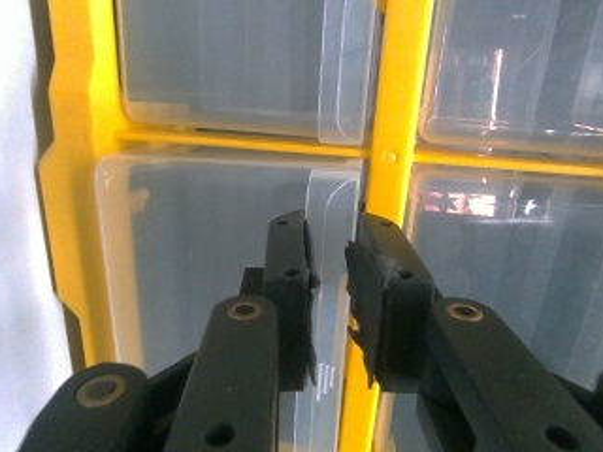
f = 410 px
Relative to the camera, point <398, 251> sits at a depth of 3.3 in.
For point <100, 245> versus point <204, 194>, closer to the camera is point <204, 194>.
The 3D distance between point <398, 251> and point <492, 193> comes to 2.2 in.
